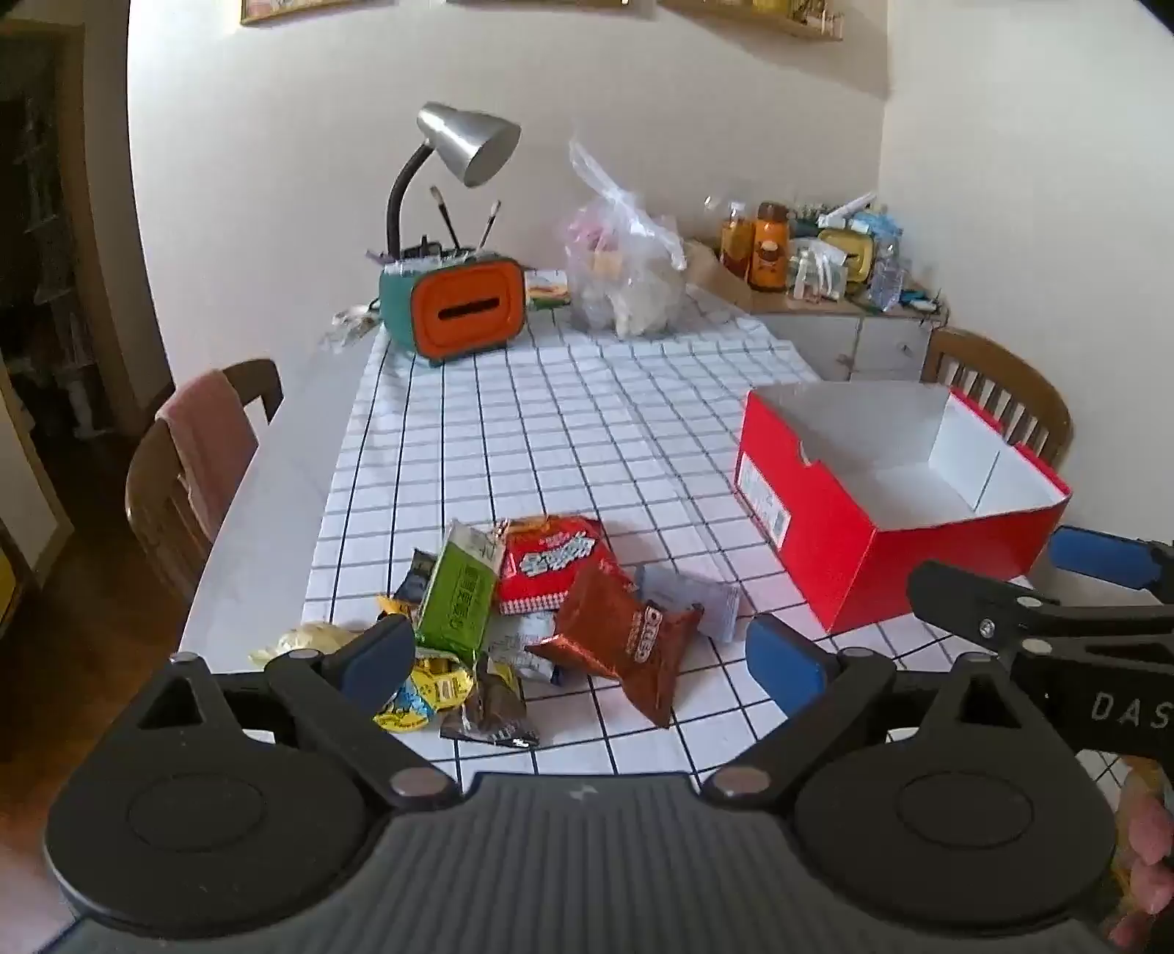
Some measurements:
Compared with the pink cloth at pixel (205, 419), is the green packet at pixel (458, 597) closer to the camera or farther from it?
Closer
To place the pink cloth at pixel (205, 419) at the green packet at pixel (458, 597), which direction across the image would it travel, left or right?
Right
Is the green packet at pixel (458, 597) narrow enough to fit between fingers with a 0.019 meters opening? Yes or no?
No
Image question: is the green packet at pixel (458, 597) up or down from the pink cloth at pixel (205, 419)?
Down
